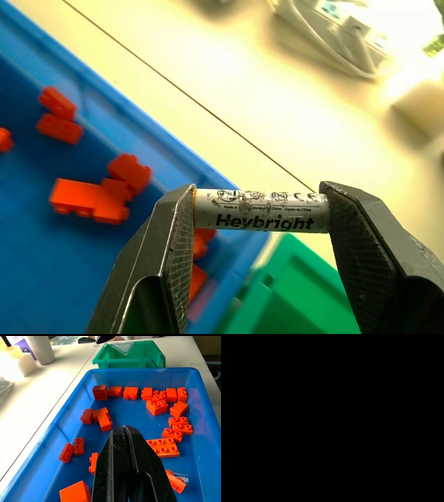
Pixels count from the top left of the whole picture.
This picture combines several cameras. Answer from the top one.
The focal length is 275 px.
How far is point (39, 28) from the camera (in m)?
0.20
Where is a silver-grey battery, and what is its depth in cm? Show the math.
Location: (259, 212)
Opposite edges: (194, 208), (328, 213)
Size in pixels = sqrt((328 - 194)^2 + (213 - 208)^2) = 134 px
Actual size: about 4.6 cm
Distance from the camera = focal length * actual size / size in pixels = 275 * 4.6 / 134 = 9.4 cm
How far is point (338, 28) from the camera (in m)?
0.39
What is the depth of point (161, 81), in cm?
30.3
